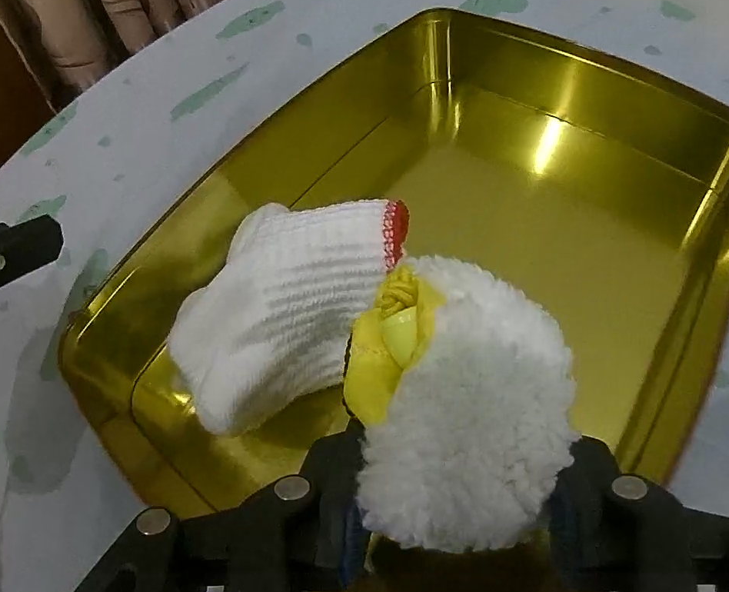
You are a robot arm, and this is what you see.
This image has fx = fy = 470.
Tell me how far into the scene pixel column 580, row 470 sits, measured from the camera.
[A] 5.3 inches [B] 3.2 inches
=> B
Which is further into the scene, pixel column 429, row 389 or pixel column 71, row 175?
[A] pixel column 71, row 175 [B] pixel column 429, row 389
=> A
Does the camera see pixel column 61, row 178 at a greater distance than pixel column 575, row 65?
[A] No [B] Yes
=> B
How far into the scene is pixel column 493, row 340, counting from the camera?
[A] 2.6 inches [B] 3.8 inches
=> B
